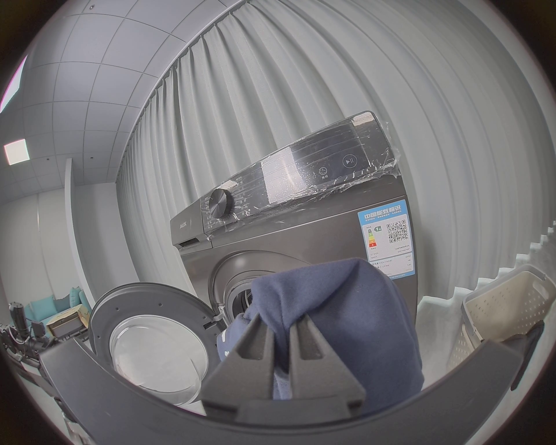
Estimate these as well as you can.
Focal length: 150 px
In terms of distance to the camera, which is greater: the point at (176,313) or the point at (362,192)? Reply in plain English.
Answer: The point at (176,313) is deeper.
If I'm looking through this camera, how far away is the point at (338,197)? Reply in plain English.
Answer: The camera is 19.1cm from the point at (338,197).
Is the point at (142,181) nearer to the point the photo was taken from than the point at (210,277)?
Answer: No.
Tell me the distance between the camera and the point at (383,248). Reply in plain English.
Answer: About 17.8cm.
How far apart are the point at (279,91) and the point at (142,181) in real space, point to point? Reply in plain English.
Answer: Close to 213.7cm.
Depth of the point at (279,91) from the viewer? Reply in plain English.
Answer: The camera is 68.0cm from the point at (279,91).
